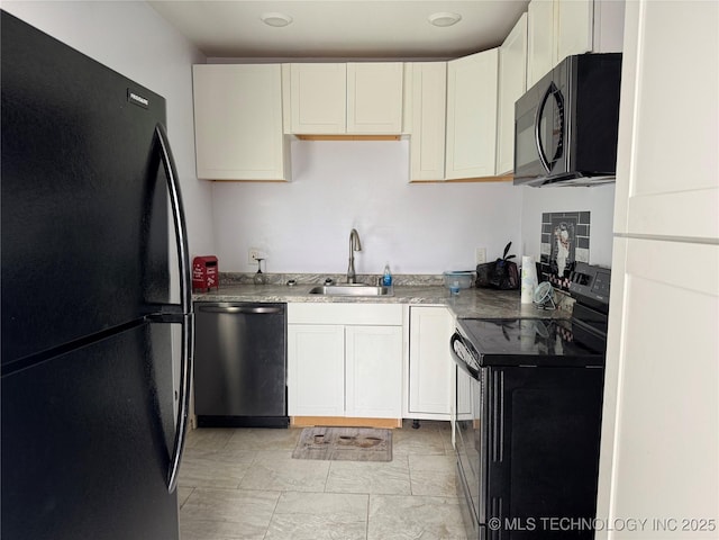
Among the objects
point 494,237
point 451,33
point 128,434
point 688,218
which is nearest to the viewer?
point 688,218

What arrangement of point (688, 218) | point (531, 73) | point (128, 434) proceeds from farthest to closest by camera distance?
point (531, 73) > point (128, 434) > point (688, 218)

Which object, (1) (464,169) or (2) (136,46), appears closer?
(2) (136,46)

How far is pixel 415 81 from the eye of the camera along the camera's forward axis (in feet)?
9.91

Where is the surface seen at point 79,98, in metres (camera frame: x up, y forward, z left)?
(0.32, 0.90, 0.52)

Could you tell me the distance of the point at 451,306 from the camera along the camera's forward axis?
8.51ft

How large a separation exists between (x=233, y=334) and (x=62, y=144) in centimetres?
219

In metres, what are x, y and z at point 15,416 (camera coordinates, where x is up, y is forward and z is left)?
(-0.23, 0.76, 0.54)

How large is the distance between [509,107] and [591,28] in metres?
0.95

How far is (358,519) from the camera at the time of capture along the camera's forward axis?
2.16 meters

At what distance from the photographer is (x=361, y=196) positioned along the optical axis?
3.41 m

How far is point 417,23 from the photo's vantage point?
271cm

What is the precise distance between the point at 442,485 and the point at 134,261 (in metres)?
1.94

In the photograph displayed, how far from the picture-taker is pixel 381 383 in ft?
9.77

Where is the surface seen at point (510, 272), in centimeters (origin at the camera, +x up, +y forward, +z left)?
(-2, 317, -98)

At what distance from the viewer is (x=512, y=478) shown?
164 cm

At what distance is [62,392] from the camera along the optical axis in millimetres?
869

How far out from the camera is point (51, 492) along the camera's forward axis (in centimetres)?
85

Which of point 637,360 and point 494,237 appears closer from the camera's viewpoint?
point 637,360

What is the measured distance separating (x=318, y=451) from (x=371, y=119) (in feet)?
6.54

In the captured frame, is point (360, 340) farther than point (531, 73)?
Yes

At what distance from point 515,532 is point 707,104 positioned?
4.86 ft

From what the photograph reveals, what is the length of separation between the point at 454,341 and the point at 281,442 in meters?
1.36
